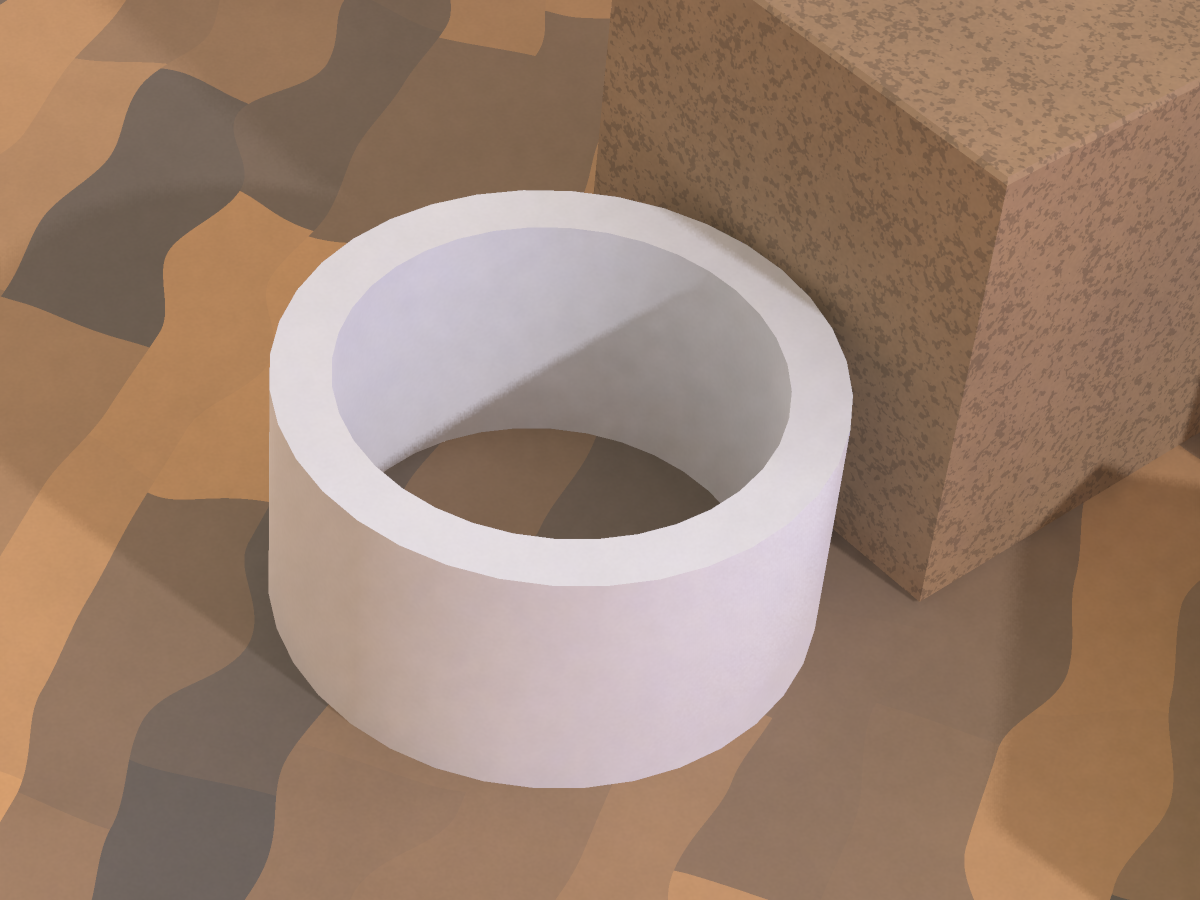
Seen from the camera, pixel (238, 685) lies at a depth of fifty-three centimetres.
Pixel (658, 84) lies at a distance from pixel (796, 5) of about four centimetres.
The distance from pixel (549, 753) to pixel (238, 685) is six centimetres.
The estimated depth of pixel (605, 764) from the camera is fifty-two centimetres.
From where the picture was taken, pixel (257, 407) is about fifty-eight centimetres away.
